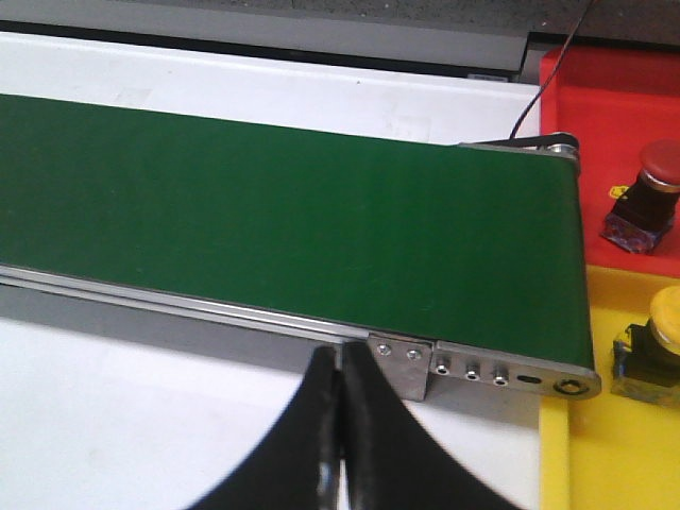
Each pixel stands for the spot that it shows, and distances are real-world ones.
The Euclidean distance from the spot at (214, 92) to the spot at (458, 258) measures 33.6 centimetres.
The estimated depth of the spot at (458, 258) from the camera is 29.5 centimetres.
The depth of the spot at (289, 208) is 32.5 centimetres.
